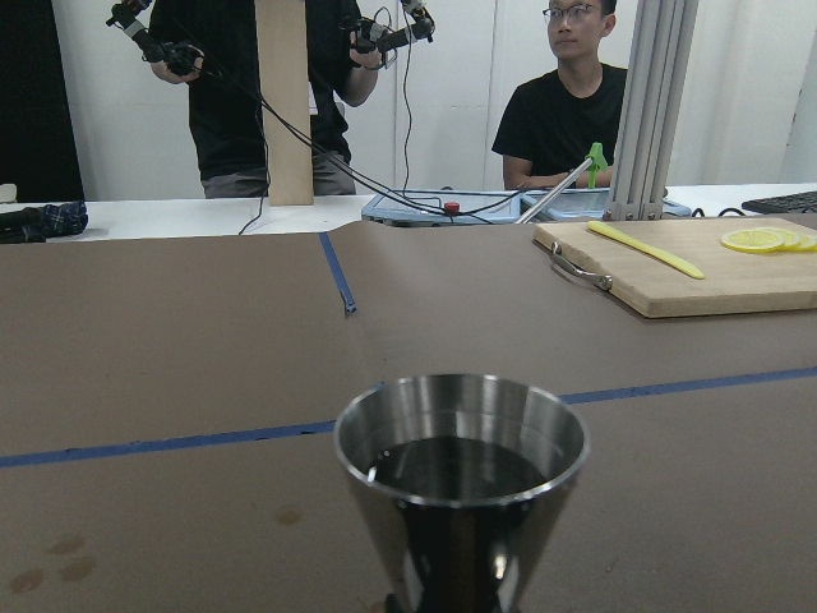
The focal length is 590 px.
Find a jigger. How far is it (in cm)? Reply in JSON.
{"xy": [461, 462], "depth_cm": 13.7}
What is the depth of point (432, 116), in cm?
256.9
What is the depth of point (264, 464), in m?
0.298
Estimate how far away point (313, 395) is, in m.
0.360
